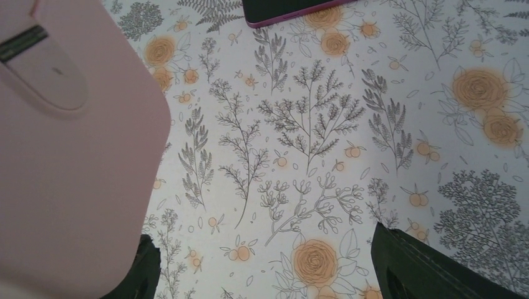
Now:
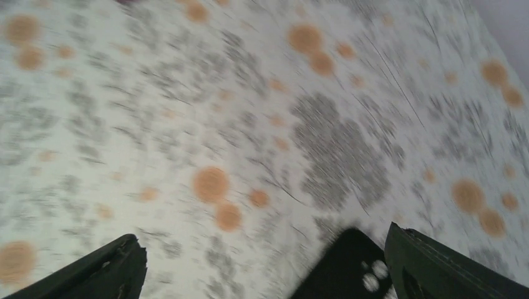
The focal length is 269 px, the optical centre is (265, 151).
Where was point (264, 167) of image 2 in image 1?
hidden
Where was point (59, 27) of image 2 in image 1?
[191, 49]
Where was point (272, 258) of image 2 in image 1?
out of view
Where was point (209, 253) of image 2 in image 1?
out of view
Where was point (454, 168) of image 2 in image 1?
out of view
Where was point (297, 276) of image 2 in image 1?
out of view
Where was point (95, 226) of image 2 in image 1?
[182, 272]
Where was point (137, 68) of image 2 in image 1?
[257, 103]
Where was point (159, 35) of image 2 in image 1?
[287, 66]
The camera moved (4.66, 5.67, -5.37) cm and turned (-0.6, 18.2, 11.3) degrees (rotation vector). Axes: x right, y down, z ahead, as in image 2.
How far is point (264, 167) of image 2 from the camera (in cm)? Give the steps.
Match in image 1: hidden, so can't triangulate
Depth by eye ~ 30.6 cm
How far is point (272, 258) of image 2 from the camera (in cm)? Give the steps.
Match in image 1: out of view, so can't triangulate
Depth by eye ~ 28.5 cm
